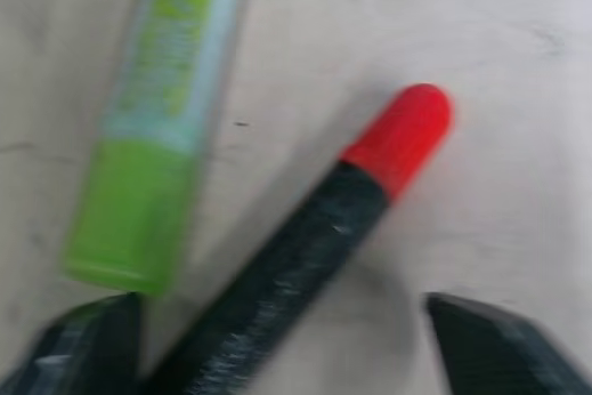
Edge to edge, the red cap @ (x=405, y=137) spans 15 millimeters.
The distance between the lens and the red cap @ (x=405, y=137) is 105 millimeters.
